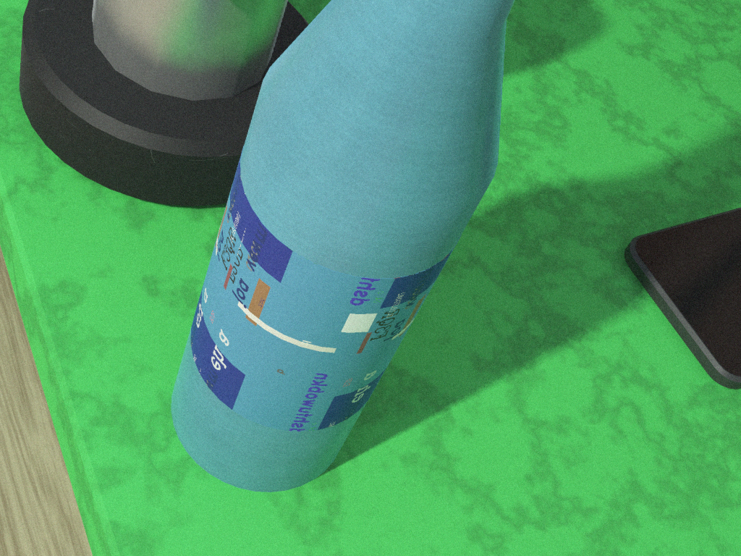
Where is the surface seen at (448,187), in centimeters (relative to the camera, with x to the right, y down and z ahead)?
(1.7, -2.0, 23.8)

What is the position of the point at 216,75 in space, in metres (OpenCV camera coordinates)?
(-0.056, -0.073, 0.383)

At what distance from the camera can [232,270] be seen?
0.275 metres

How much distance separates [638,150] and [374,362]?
263 millimetres

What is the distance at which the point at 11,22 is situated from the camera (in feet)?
1.427

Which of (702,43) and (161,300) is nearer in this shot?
(161,300)

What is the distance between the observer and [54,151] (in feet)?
1.292

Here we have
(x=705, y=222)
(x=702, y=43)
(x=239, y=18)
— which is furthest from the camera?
(x=702, y=43)

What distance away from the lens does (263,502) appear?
1.110 ft

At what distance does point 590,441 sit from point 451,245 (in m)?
0.159

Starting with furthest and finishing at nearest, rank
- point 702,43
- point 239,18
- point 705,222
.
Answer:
point 702,43, point 705,222, point 239,18

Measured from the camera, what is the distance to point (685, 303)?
0.440 meters

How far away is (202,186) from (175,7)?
0.067 m

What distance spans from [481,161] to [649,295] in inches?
9.00

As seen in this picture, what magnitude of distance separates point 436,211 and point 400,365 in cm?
15.4

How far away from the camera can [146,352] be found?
0.359 meters

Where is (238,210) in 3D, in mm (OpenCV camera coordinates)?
(-33, -17, 265)

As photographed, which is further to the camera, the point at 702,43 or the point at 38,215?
the point at 702,43

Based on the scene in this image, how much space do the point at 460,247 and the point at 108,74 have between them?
15.3 cm

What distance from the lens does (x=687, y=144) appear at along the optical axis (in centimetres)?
52.2

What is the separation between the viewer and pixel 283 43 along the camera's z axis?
0.423 metres

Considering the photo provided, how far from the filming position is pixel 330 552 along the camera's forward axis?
335 millimetres

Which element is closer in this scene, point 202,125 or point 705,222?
point 202,125
